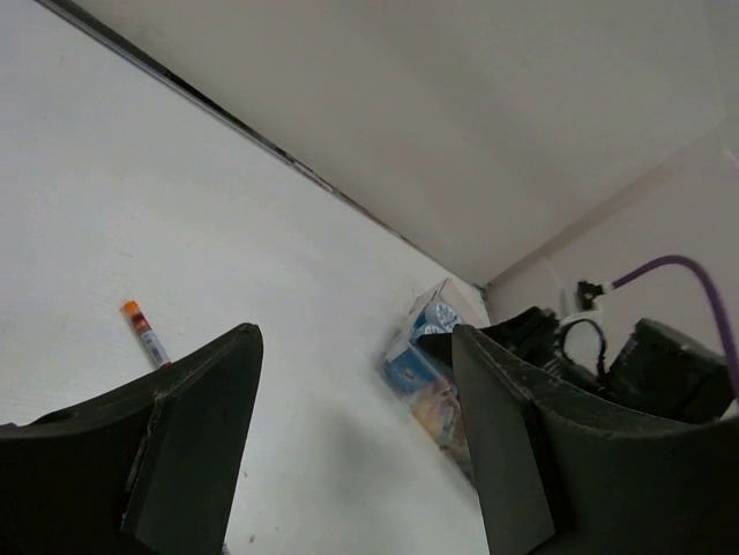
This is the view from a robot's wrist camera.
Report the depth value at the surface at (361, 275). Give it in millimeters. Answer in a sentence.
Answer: The surface at (361, 275) sits 660 mm from the camera.
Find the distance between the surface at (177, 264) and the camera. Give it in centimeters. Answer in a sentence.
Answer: Seen from the camera, the surface at (177, 264) lies at a depth of 41.8 cm.
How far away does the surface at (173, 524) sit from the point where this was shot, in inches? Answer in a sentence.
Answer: Along the camera's viewing axis, the surface at (173, 524) is 3.3 in out.
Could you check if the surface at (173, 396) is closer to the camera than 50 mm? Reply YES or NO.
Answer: NO
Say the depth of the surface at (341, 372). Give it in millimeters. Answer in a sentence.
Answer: The surface at (341, 372) has a depth from the camera of 508 mm.
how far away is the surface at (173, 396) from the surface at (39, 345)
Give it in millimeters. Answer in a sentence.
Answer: The Euclidean distance from the surface at (39, 345) to the surface at (173, 396) measures 278 mm.
